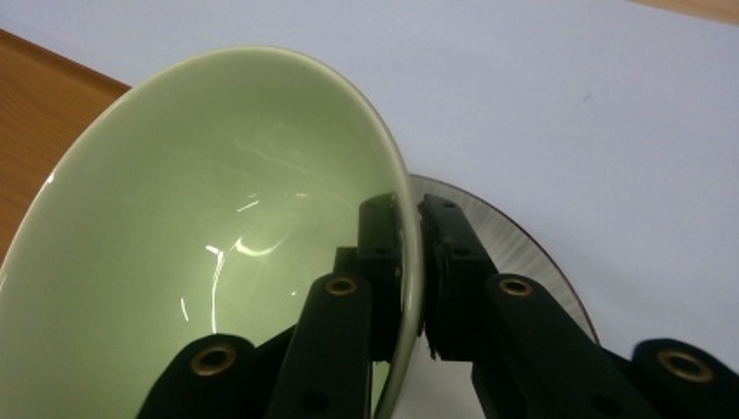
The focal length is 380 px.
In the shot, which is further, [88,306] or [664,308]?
[664,308]

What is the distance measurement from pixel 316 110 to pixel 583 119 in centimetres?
18.2

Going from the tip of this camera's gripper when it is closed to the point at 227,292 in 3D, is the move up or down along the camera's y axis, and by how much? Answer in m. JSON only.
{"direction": "down", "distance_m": 0.031}

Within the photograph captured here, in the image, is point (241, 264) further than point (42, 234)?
Yes

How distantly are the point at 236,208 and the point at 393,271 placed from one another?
119mm

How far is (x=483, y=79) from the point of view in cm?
25.0

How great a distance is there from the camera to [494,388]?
65mm

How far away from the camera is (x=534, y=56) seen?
0.26 metres

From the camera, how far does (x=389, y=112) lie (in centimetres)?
24.3

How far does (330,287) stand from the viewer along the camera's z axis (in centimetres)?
7.2

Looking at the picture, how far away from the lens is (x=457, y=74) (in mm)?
253

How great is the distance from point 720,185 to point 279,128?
0.784ft

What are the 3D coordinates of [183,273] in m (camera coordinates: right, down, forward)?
(-0.083, 0.029, 0.170)

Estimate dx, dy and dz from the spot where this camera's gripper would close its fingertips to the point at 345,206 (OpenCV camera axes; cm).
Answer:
(-1.9, -0.7, 5.3)

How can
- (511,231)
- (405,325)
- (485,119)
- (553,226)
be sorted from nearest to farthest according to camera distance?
(405,325), (511,231), (553,226), (485,119)

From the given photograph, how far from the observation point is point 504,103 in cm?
24.1

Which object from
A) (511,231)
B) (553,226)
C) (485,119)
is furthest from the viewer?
(485,119)

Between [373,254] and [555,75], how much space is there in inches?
9.08

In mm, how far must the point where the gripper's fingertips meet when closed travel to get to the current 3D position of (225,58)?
80

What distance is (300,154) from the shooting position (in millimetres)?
162

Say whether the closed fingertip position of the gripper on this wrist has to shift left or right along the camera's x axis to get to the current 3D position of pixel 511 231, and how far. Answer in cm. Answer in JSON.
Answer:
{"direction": "right", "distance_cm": 5.6}

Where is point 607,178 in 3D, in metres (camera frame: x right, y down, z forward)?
(0.136, -0.017, 0.215)

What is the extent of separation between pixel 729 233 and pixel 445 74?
0.594 feet

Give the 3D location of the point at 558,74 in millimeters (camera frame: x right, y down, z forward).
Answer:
(125, -89, 249)

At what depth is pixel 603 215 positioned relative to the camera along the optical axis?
206 millimetres

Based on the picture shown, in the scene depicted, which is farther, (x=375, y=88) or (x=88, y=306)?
(x=375, y=88)

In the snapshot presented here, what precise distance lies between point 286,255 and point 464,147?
0.12m
